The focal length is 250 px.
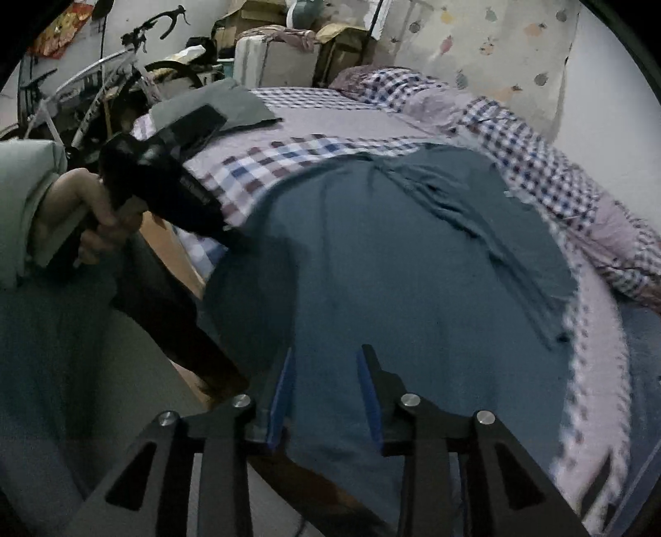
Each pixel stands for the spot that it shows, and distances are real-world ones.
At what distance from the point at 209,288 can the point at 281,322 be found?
9.1cm

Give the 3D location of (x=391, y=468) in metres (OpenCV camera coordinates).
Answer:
(0.052, 0.146, 0.161)

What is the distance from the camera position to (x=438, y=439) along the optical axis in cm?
5.6

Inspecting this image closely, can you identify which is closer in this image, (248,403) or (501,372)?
(248,403)

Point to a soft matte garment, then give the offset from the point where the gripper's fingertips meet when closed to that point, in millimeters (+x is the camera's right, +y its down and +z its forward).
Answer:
[413,264], offset (98, -61, 147)

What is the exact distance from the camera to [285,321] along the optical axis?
0.227m

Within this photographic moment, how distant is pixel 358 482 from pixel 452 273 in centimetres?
24.4

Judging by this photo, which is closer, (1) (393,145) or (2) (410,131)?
(1) (393,145)

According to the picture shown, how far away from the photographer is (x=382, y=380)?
0.289 feet

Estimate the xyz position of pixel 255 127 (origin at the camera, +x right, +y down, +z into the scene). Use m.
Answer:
(-0.148, -0.333, 0.441)

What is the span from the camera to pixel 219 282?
0.248m

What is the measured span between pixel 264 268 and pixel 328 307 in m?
0.078

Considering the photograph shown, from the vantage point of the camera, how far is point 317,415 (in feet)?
0.607

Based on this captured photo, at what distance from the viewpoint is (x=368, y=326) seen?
228mm

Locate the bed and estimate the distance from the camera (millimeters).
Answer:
(331, 124), 582 millimeters

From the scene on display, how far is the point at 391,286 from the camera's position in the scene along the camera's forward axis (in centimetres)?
25.7

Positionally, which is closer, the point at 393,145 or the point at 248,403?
the point at 248,403

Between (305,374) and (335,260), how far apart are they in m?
0.126

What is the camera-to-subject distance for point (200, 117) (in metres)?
0.176
